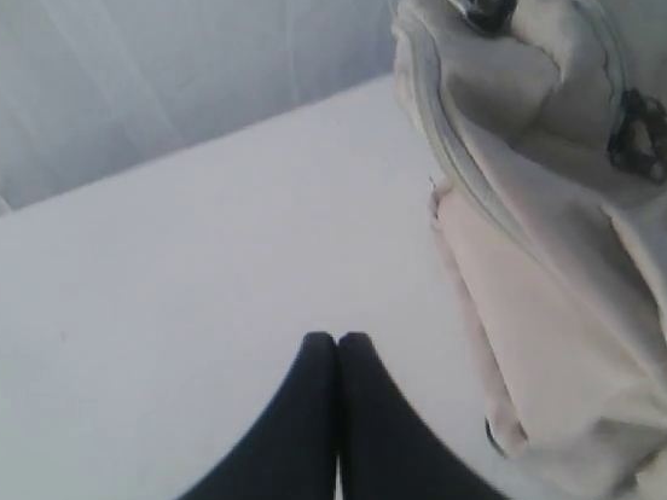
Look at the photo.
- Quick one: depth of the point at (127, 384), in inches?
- Approx. 16.3in.
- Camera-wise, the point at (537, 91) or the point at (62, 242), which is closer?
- The point at (537, 91).
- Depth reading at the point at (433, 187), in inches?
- Approx. 19.3in.
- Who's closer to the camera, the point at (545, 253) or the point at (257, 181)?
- The point at (545, 253).
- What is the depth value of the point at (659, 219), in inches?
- Approx. 9.2in.
